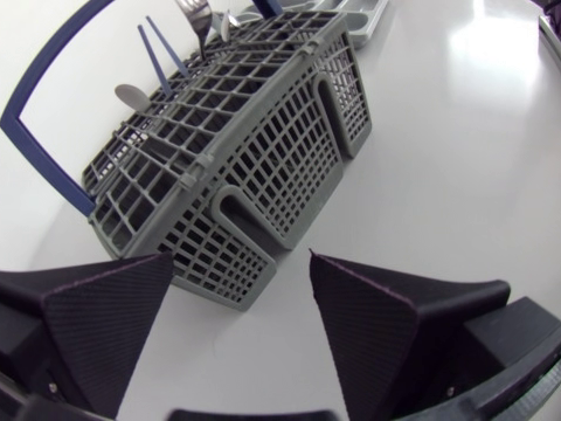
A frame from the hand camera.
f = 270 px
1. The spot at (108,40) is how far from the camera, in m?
0.468
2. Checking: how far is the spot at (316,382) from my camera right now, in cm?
15.2
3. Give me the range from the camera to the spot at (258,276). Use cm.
19.1
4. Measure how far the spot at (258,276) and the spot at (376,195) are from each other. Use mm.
113
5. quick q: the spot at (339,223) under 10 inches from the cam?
yes
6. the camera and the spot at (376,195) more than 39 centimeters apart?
no
